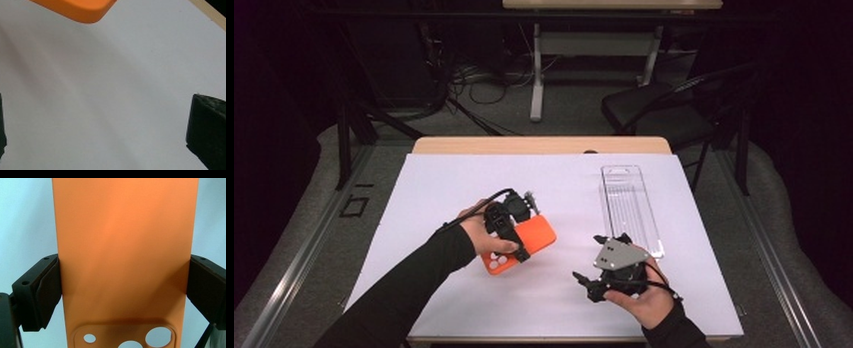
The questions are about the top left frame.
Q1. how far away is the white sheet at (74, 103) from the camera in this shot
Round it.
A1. The white sheet at (74, 103) sits 0.22 meters from the camera.

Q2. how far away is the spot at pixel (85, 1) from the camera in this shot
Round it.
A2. The spot at pixel (85, 1) sits 0.15 meters from the camera.

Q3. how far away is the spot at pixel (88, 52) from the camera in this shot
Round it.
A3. The spot at pixel (88, 52) sits 0.27 meters from the camera.

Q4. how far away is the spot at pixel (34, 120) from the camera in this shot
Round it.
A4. The spot at pixel (34, 120) sits 0.19 meters from the camera.

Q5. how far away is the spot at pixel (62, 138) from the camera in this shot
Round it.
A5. The spot at pixel (62, 138) sits 0.20 meters from the camera.

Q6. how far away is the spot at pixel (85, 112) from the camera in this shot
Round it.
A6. The spot at pixel (85, 112) sits 0.22 meters from the camera.

